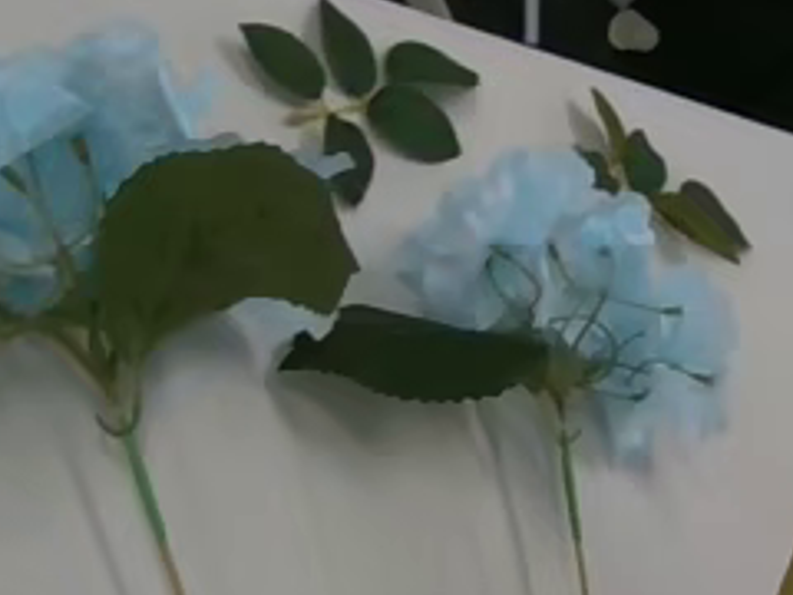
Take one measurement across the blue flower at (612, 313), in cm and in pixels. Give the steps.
Real span ≈ 14.3 cm
Opposite edges: (448, 192), (719, 392)
Span in the image = √((719 − 448)² + (392 − 192)²) = 337 px
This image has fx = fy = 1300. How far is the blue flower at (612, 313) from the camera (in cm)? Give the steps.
Distance from the camera = focal length × real span / span in the image = 1300 × 14.3 / 337 = 55.2 cm
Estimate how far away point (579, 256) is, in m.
0.529
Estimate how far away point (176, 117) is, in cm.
38.4
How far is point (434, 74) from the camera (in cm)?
64.1
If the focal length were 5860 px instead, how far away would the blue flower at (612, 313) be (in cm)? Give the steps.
Distance from the camera = focal length × real span / span in the image = 5860 × 14.3 / 337 = 248.7 cm
